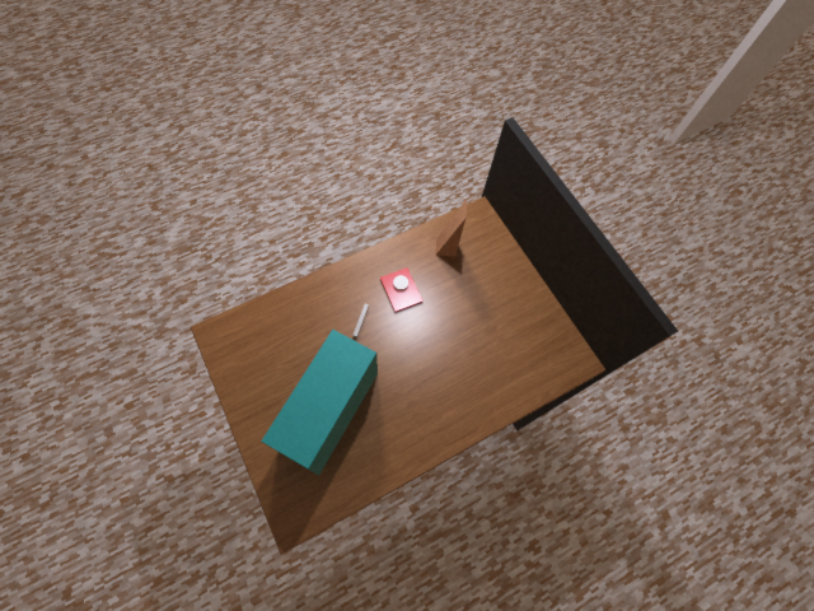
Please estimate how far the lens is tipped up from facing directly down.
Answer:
23°
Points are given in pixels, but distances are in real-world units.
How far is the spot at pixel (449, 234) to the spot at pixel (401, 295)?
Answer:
17.7 cm
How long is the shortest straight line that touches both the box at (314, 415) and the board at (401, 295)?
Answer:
14.3 cm
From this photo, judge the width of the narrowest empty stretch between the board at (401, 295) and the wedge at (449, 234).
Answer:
7.9 cm
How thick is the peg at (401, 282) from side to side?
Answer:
3.5 cm
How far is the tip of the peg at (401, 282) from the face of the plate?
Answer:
1.0 cm
